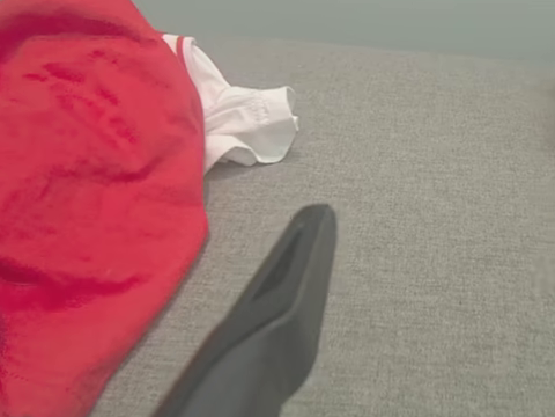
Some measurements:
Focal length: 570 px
Q1. Which is at a greater distance from the camera, the spot at 315,14 or the spot at 54,95?
A1. The spot at 315,14

Q2. What's nearer the camera in this picture, the spot at 39,176 or the spot at 335,20?
A2. The spot at 39,176

Q3. Estimate how far the spot at 39,176 lies from the spot at 315,14 in the physical scene.
A3. 0.524 meters

